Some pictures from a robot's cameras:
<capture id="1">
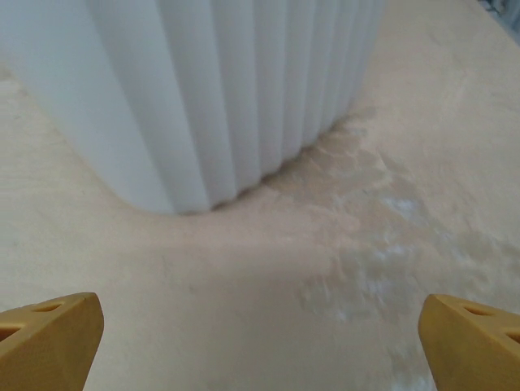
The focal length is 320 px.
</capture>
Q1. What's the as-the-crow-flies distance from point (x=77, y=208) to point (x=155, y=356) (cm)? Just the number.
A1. 11.6

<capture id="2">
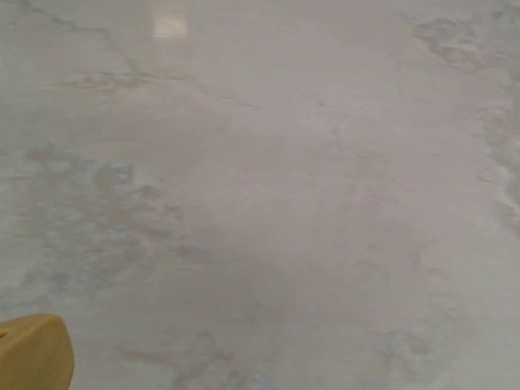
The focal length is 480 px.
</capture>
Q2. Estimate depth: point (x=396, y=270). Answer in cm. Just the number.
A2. 29.3

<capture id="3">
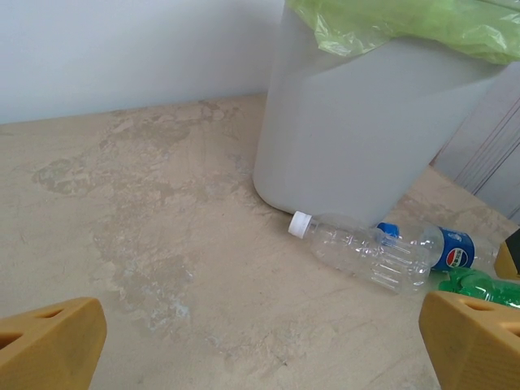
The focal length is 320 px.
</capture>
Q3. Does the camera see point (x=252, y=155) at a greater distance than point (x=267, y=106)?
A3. yes

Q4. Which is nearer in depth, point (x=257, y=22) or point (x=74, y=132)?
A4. point (x=74, y=132)

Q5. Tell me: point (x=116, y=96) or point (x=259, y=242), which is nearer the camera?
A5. point (x=259, y=242)

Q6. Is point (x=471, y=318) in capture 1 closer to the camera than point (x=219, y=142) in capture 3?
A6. yes

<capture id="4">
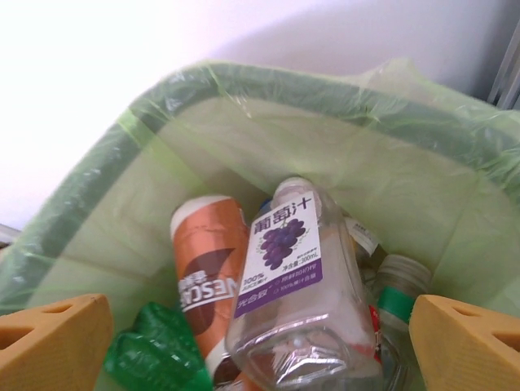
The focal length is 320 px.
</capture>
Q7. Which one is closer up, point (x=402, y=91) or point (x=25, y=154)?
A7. point (x=402, y=91)

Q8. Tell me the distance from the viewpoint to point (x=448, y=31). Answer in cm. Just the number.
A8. 42.4

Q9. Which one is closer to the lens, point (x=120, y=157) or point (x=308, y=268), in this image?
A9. point (x=308, y=268)

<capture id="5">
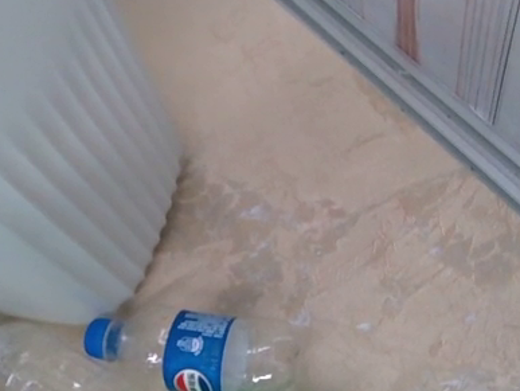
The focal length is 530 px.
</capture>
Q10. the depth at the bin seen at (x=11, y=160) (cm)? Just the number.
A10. 26.2

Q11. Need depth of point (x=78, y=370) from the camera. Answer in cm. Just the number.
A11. 35.5

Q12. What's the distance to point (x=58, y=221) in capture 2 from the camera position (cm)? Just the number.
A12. 30.3

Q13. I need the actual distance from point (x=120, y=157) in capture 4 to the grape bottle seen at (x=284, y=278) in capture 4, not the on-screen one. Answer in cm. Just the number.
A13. 13.4

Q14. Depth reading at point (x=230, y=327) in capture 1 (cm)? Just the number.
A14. 16.2

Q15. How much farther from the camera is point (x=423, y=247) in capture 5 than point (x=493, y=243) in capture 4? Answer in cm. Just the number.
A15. 25.3

